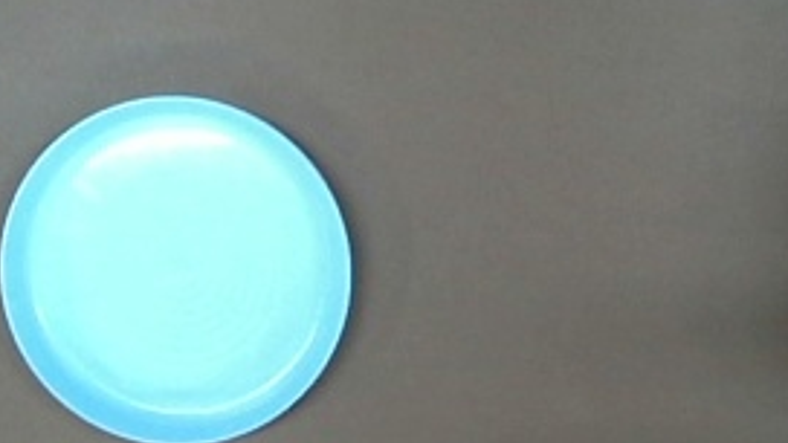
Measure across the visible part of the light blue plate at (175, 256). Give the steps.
Actual span ≈ 18.5 cm
Opposite edges: (1, 270), (349, 270)
Span in pixels = 349 - 1 = 348 px
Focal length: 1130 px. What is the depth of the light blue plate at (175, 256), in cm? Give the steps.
Distance = focal length * actual span / span in pixels = 1130 * 18.5 / 348 = 60.1 cm
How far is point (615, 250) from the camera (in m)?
0.61
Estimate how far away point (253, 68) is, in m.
0.60
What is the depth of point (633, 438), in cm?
62.7
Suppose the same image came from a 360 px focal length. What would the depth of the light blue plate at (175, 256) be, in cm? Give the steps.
Distance = focal length * actual span / span in pixels = 360 * 18.5 / 348 = 19.1 cm
